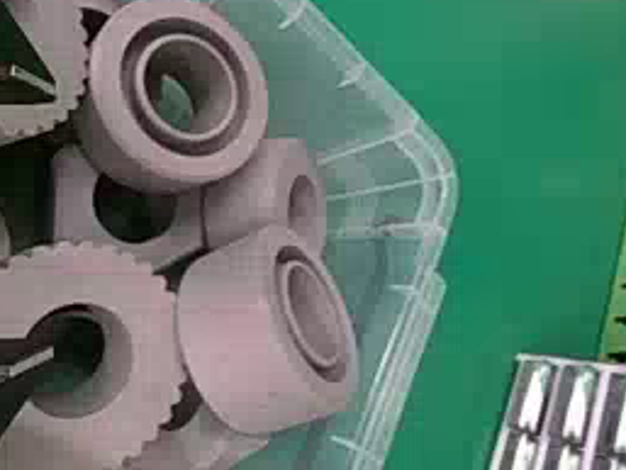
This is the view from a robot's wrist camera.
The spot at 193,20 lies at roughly 26.6 centimeters from the camera.
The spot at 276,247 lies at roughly 26.6 centimeters from the camera.
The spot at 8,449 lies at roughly 20.8 centimeters from the camera.
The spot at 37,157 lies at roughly 29.1 centimeters from the camera.
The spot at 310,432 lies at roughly 30.2 centimeters from the camera.
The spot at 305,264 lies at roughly 29.3 centimeters from the camera.
